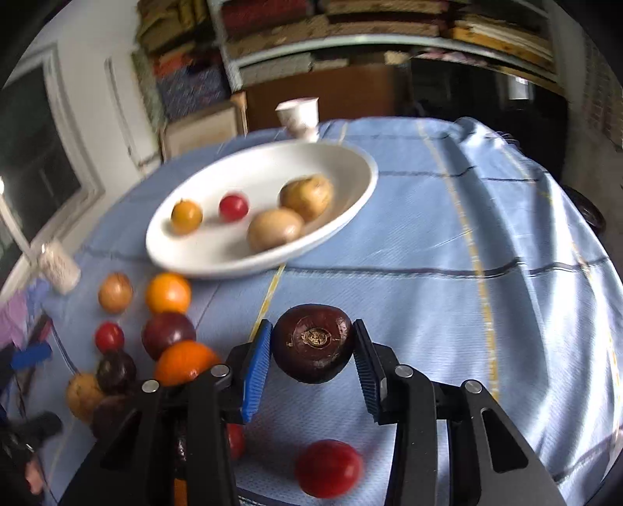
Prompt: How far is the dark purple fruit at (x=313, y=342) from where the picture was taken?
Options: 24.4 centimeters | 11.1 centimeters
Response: 11.1 centimeters

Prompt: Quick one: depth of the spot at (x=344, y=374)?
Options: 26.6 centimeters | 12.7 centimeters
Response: 12.7 centimeters

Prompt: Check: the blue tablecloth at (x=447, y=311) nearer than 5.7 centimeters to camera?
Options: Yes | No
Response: No

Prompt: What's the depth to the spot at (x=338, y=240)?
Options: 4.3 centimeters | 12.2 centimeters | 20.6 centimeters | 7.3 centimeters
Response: 20.6 centimeters

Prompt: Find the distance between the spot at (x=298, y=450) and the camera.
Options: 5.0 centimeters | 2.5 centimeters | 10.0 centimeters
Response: 10.0 centimeters

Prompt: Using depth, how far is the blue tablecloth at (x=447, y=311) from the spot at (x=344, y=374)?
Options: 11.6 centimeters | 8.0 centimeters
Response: 8.0 centimeters

